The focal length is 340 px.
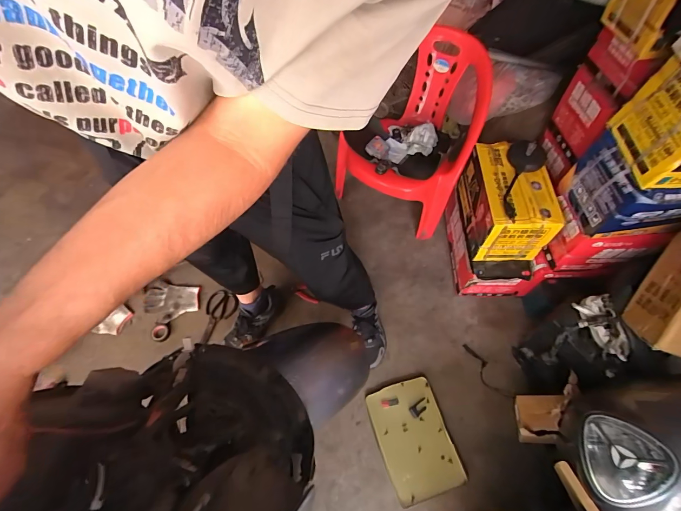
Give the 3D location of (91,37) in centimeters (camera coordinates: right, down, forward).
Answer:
(-15.7, -13.8, 21.3)

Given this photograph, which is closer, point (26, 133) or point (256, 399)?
point (256, 399)

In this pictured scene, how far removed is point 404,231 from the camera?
1.372 meters

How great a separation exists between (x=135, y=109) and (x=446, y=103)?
1.150m

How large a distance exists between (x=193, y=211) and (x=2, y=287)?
1596 mm

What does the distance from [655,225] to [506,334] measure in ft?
1.714

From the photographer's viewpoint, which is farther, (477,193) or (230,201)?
(477,193)

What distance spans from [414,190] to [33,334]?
108.6cm

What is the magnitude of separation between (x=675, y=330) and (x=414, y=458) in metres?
0.714

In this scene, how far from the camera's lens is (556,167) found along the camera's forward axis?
1.005m

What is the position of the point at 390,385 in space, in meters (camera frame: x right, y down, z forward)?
(0.159, 0.418, 1.091)

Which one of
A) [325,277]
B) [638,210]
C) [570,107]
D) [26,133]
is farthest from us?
[26,133]

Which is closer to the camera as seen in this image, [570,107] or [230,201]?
[230,201]

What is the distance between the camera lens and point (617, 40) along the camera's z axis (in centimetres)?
80.4

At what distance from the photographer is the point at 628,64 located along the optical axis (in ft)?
2.597

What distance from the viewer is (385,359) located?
114.2 centimetres

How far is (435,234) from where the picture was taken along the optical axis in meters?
1.320

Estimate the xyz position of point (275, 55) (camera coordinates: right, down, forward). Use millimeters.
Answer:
(-41, -126, 213)

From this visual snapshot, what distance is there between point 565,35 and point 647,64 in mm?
356

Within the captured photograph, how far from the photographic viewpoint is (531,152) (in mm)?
987

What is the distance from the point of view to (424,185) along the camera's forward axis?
1147mm

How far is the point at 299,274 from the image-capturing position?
615 mm

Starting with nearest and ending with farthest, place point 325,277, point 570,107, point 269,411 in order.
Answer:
1. point 269,411
2. point 325,277
3. point 570,107
